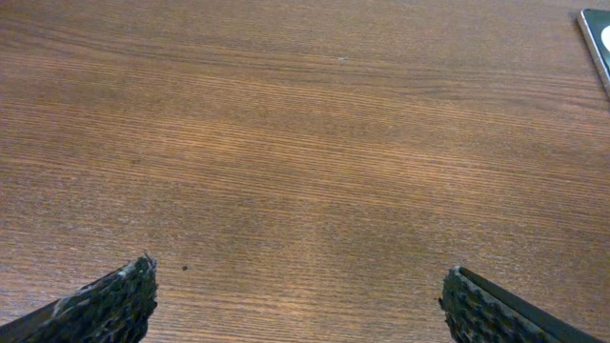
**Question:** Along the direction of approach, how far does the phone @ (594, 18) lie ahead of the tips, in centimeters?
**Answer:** 26.2 cm

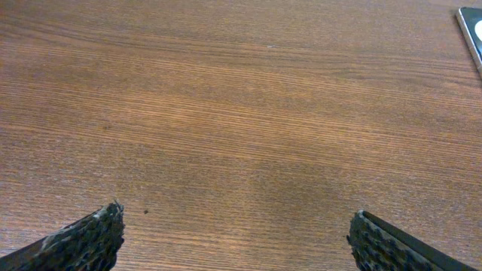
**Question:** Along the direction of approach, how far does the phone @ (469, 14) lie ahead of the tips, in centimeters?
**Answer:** 26.2 cm

